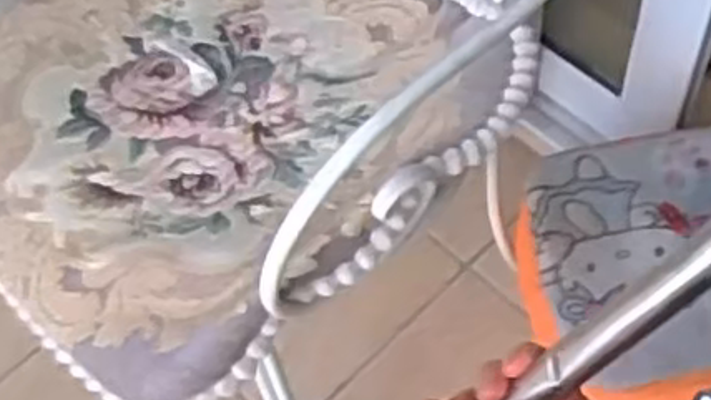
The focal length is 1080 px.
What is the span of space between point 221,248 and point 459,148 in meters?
0.20

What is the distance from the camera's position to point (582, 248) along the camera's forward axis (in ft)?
3.46

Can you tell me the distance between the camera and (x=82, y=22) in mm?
971

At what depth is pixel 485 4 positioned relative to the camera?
36.48 inches

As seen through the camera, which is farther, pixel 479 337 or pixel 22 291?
pixel 479 337

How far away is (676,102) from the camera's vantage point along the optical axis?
128.0 centimetres

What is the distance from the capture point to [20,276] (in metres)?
0.85

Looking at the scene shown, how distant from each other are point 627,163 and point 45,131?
0.56 meters

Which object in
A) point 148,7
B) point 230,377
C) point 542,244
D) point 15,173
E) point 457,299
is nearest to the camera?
point 230,377

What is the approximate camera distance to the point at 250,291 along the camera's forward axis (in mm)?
794

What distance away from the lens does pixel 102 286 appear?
0.83 metres

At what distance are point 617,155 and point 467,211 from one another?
0.30 m

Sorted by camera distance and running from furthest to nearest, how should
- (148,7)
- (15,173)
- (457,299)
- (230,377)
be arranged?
(457,299) → (148,7) → (15,173) → (230,377)

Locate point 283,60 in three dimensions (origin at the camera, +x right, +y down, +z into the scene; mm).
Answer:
(-62, -120, 934)

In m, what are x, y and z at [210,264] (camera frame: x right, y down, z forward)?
(-0.109, 0.048, 0.821)

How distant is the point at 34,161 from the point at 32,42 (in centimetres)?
12.9

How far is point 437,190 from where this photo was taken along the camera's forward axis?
0.83m

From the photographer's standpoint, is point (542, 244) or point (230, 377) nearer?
point (230, 377)

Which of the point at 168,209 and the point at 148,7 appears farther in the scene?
the point at 148,7

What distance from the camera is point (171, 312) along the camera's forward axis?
80.9 cm

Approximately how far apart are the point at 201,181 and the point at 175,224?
4.5 centimetres

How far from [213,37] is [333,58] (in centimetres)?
10.8

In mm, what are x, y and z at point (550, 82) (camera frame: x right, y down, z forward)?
(257, -155, 1411)
